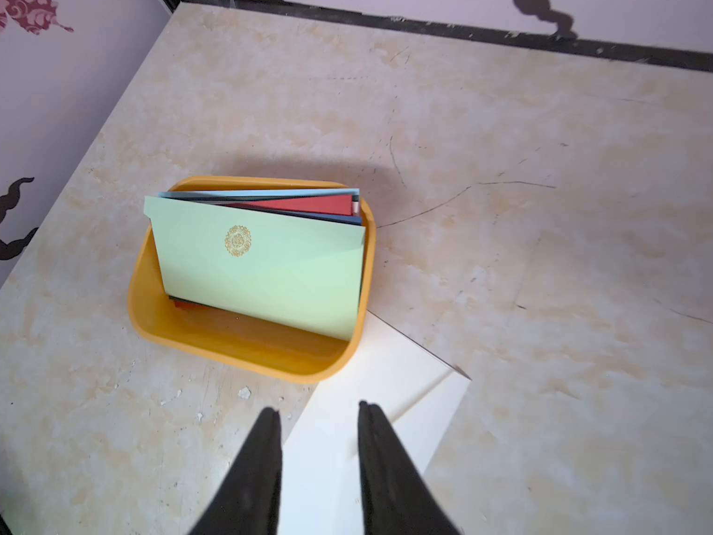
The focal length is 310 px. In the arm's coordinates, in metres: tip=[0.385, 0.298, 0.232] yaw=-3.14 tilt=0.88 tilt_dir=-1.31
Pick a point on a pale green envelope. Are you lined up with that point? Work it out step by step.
Pale green envelope: at (290, 279)
Where the gripper would land if it went straight down: (389, 393)
Gap right in the image ~ -0.075 m
Gap up in the image ~ 0.088 m
Image right, in the arm's axes = (cos(yaw), sin(yaw)) = (cos(-3.14), sin(-3.14)) = (-1.000, -0.002)
Image up, in the arm's axes = (-sin(yaw), cos(yaw)) = (0.002, -1.000)
Move = gap right * image right + gap up * image up = -0.075 * (-1.000, -0.002) + 0.088 * (0.002, -1.000) = (0.075, -0.088) m
Target = tip + move = (0.385, 0.298) + (0.075, -0.088) = (0.460, 0.210) m
Length of the move = sqrt(0.075**2 + (-0.088)**2) = 0.116 m
Lined up (within 0.02 m)? 0.116 >= 0.02, so no
